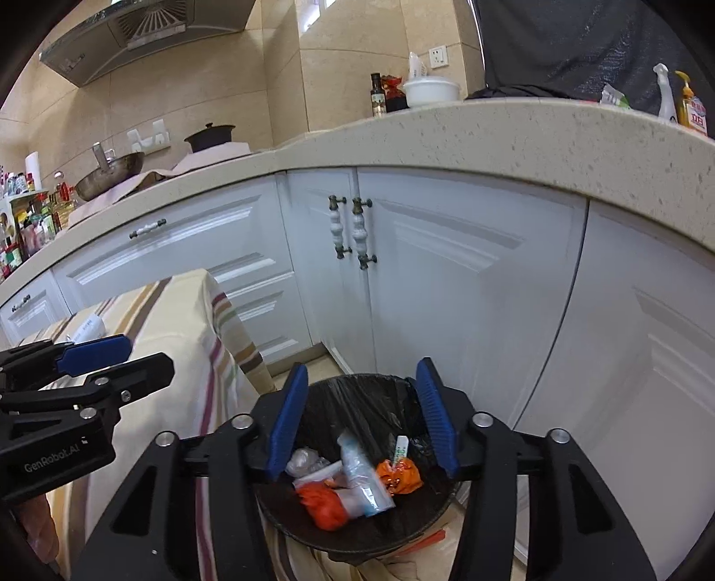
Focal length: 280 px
what is distance of the surface at (358, 313) to the camera
I need it in cm.
59.0

Report the depth value at the surface at (424, 519). I need it in cm.
24.0

Along the viewing direction, how far away is the surface at (248, 114) in cm?
97.9

Along the viewing direction, how far away is the surface at (371, 80) in cm?
73.5

Tell me how far into the scene the surface at (133, 257) sits, measured from the camera. I need it in cm.
55.7

Between the surface at (202, 199) and the surface at (531, 314), which is further from where the shot was taken?
surface at (202, 199)

